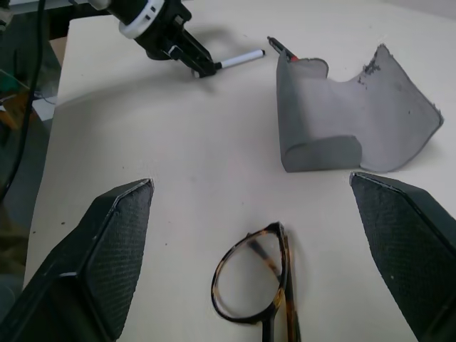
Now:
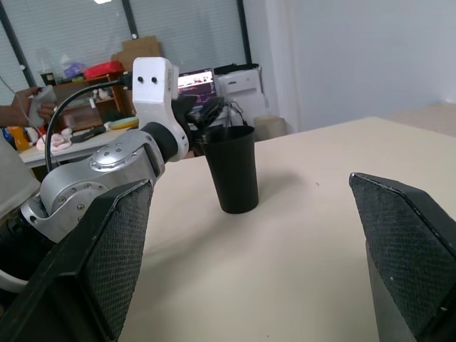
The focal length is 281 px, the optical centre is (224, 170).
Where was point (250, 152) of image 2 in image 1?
out of view
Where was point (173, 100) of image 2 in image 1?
out of view
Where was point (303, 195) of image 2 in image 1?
[228, 45]
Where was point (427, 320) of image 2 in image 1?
on the gripper
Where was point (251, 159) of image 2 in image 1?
out of view
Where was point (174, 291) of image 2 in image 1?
[97, 120]
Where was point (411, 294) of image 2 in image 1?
on the gripper
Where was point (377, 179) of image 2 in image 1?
on the gripper
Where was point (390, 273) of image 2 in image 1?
on the gripper
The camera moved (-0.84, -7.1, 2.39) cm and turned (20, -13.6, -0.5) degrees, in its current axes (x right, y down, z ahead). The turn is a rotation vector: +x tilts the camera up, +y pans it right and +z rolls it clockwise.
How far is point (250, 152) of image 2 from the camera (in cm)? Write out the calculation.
Match in image 1: out of view, so can't triangulate
Estimated depth ≈ 37.4 cm
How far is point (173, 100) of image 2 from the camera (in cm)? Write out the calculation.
Match in image 1: out of view, so can't triangulate
Estimated depth ≈ 31.4 cm
